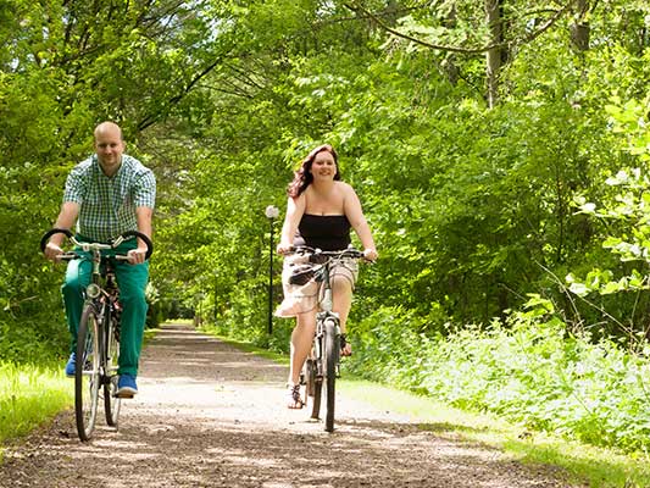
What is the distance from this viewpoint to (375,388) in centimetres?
2399

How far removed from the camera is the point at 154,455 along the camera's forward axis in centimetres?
1229

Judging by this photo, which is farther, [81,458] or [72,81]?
[72,81]

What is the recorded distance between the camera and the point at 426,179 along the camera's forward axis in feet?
101

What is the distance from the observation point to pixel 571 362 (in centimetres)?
1718

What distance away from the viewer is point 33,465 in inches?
432

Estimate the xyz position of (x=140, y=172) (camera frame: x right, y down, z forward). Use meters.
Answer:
(-1.28, -0.50, 13.69)

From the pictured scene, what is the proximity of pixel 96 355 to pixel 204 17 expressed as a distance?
39657 mm

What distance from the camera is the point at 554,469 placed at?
11.7 m

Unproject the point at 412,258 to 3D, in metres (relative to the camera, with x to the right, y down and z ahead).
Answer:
(1.30, 0.21, 29.21)

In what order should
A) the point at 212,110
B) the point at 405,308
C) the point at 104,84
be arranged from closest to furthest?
1. the point at 405,308
2. the point at 104,84
3. the point at 212,110

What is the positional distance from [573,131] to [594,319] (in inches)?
119

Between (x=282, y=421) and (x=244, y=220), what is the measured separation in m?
44.4

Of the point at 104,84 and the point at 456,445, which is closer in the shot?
the point at 456,445

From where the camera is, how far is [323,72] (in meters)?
40.3

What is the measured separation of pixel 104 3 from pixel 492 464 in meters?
30.4

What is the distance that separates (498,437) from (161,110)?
34.3 m

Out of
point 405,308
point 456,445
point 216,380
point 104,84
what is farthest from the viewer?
point 104,84

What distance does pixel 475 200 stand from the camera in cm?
2808

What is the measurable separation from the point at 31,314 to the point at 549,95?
348 inches

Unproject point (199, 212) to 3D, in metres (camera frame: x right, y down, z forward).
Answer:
(-4.38, -1.09, 68.74)

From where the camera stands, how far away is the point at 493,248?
29.0 meters

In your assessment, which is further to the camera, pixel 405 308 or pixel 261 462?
pixel 405 308
